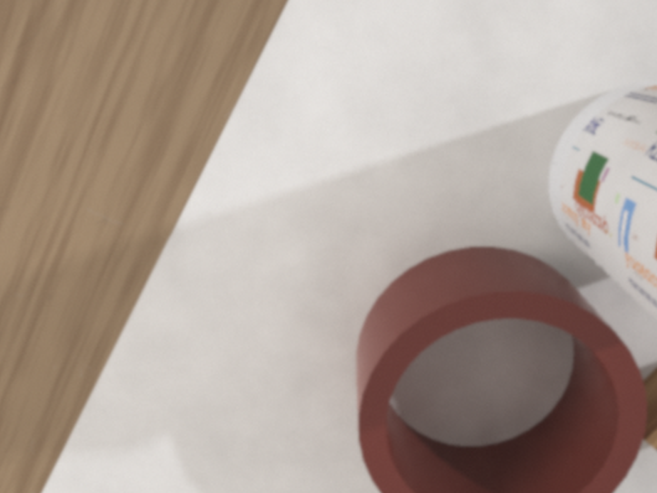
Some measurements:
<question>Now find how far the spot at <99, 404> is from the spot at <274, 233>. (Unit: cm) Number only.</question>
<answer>10.1</answer>
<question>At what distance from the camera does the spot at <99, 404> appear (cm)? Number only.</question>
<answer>28.6</answer>
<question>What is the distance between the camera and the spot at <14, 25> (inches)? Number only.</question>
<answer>9.7</answer>
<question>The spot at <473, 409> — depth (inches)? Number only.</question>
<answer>11.2</answer>
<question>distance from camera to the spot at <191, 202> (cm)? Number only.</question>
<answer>26.1</answer>
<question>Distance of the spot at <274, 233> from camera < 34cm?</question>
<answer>Yes</answer>
